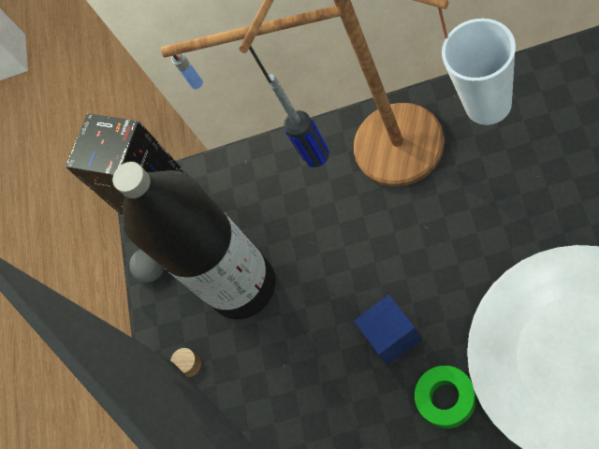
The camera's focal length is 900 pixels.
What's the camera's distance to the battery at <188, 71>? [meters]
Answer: 0.93
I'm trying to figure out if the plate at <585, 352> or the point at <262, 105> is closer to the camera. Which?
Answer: plate at <585, 352>
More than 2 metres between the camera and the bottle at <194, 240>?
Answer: no
